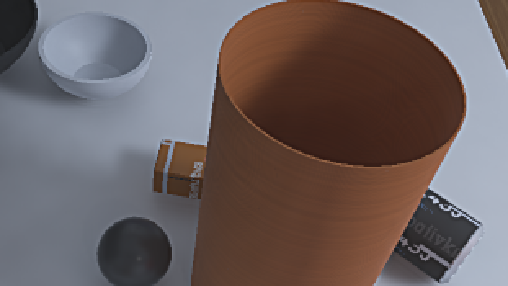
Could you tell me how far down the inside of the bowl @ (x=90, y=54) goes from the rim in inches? 1.4
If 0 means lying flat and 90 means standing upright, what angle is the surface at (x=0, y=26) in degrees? 44
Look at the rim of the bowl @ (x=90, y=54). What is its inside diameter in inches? 3.4
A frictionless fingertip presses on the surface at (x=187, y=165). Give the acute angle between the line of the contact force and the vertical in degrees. 0
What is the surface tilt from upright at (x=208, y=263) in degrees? 0
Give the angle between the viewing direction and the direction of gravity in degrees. 44
